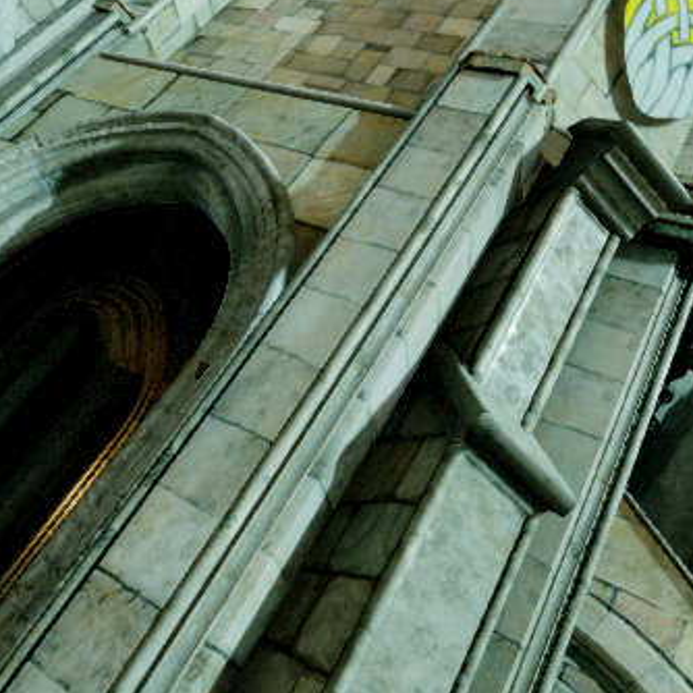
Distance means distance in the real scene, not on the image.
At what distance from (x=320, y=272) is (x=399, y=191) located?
2.76 feet

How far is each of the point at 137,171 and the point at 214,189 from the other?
2.63 ft

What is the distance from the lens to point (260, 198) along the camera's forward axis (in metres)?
4.73

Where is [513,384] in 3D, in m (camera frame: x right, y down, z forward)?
(1.04, 0.24, 4.33)

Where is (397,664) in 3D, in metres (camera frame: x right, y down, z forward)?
(0.23, 1.51, 3.17)

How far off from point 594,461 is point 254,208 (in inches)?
114

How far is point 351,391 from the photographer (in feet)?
12.4

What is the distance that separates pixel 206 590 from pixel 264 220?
8.38ft

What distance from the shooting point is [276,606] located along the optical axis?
358cm

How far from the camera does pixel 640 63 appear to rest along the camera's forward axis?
6048mm

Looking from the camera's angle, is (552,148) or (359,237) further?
(552,148)

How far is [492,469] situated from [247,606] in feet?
4.85

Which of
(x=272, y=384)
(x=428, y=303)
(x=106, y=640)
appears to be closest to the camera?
(x=106, y=640)

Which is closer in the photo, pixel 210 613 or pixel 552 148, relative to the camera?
pixel 210 613

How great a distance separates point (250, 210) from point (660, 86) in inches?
157

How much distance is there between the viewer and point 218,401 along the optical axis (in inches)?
144

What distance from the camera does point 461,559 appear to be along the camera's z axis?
349 centimetres

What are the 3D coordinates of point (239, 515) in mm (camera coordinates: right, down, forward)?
(-534, 828, 3215)

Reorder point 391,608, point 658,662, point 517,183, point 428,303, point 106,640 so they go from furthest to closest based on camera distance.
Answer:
point 658,662 → point 517,183 → point 428,303 → point 391,608 → point 106,640

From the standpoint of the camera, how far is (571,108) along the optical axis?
221 inches

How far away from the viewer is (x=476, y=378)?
4119 mm

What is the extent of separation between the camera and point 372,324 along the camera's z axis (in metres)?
3.93
